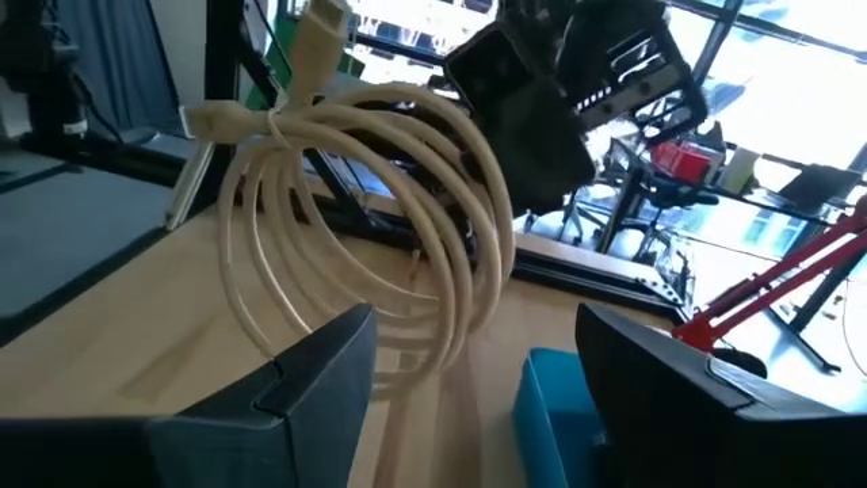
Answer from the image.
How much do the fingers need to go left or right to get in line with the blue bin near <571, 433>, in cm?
It comes to 11.6 cm right.
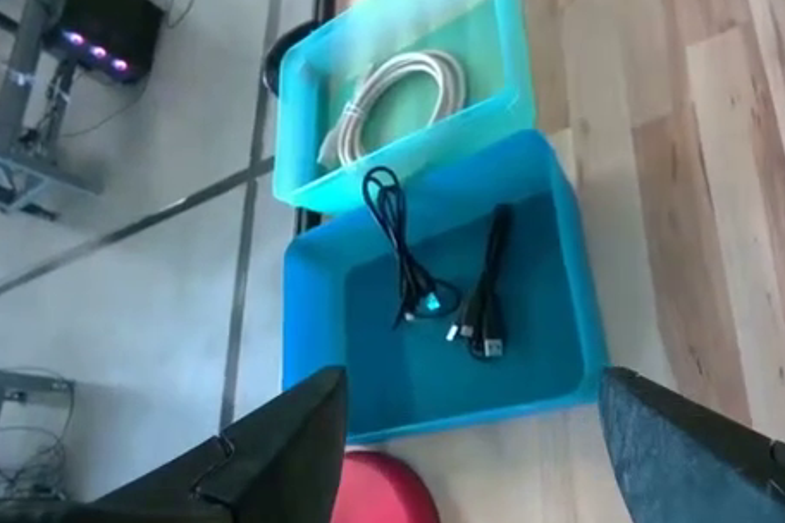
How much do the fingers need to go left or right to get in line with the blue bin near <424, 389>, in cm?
It comes to 1.3 cm left.
